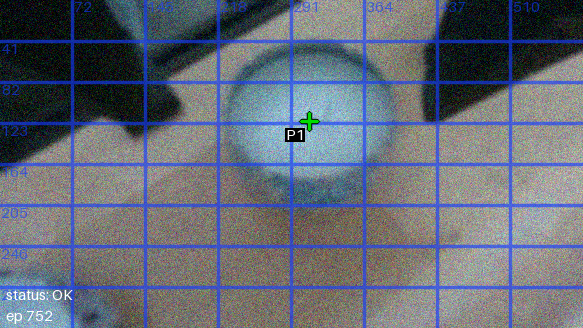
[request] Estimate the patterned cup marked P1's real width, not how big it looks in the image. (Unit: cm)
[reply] 5.8cm
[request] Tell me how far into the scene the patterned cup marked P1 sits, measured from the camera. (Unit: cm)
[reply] 12.8cm
